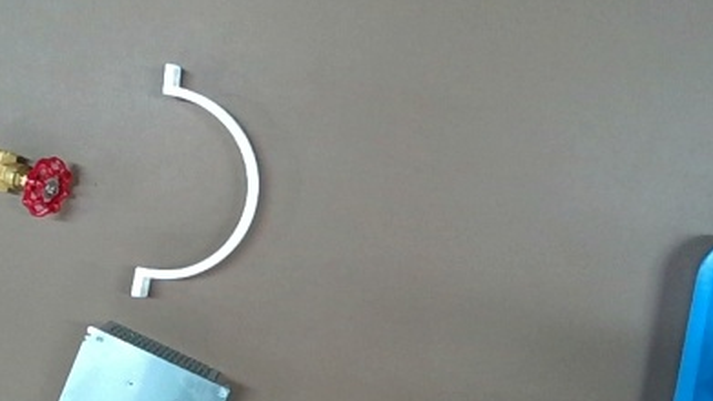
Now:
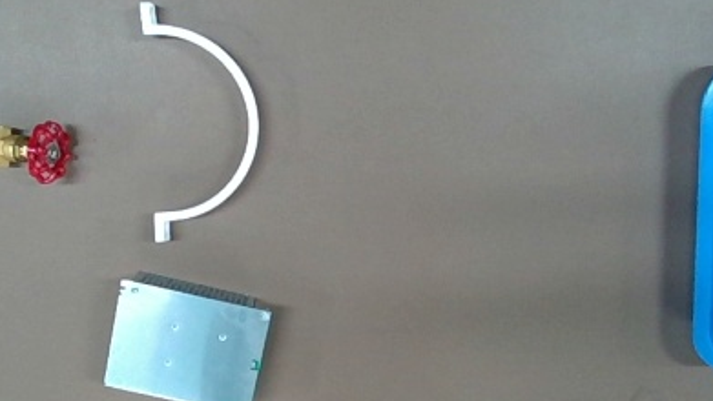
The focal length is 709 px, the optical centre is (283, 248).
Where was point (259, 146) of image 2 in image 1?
[253, 223]
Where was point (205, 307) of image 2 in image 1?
[165, 370]
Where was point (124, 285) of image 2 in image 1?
[90, 332]
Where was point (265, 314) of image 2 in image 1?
[223, 390]
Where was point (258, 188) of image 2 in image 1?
[243, 264]
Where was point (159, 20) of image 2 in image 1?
[182, 84]
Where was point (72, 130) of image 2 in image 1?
[75, 170]
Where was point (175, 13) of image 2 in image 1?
[199, 80]
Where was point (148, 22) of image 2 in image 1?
[170, 83]
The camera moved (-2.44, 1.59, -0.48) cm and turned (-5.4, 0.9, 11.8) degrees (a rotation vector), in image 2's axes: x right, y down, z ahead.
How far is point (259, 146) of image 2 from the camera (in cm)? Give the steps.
Match in image 1: (253, 223)
Lens distortion: small
Without the rotation = (253, 223) rotated by (5.4, -0.9, -11.8) degrees = (230, 164)
Shift in x = 230 - 259 = -29 px
Pixels from centre = 230 - 283 = -53 px
Depth = (focal length × move right - pixels from centre × move ahead) / shift = (709 × (-2.44) - (-53) × (-0.48)) / (-29) = (-1729.96 - 25.44) / (-29) = -1755.4 / (-29) = 60.5 cm
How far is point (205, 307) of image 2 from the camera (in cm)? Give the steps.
Match in image 1: (165, 370)
Lens distortion: small
Without the rotation = (165, 370) rotated by (5.4, -0.9, -11.8) degrees = (176, 325)
Shift in x = 176 - 205 = -29 px
Pixels from centre = 176 - 283 = -107 px
Depth = (focal length × move right - pixels from centre × move ahead) / shift = (709 × (-2.44) - (-107) × (-0.48)) / (-29) = (-1729.96 - 51.36) / (-29) = -1781.32 / (-29) = 61.4 cm
